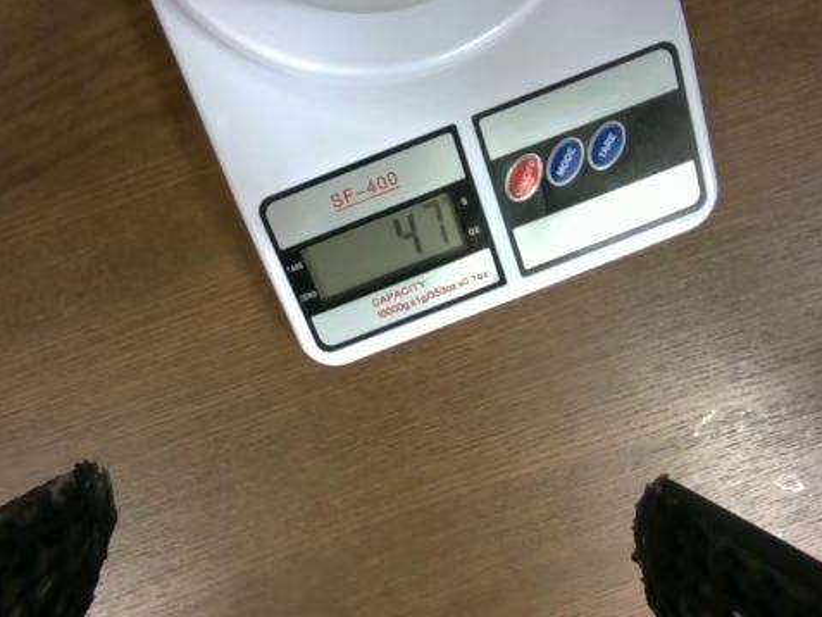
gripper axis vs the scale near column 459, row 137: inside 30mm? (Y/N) N
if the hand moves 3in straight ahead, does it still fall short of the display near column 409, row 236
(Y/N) Y
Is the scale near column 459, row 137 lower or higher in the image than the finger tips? higher
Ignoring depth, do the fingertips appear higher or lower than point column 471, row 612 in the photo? higher
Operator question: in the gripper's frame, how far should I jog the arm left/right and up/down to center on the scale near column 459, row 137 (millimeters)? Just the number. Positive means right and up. [24, 42]
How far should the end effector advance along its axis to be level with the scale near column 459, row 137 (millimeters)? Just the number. 114
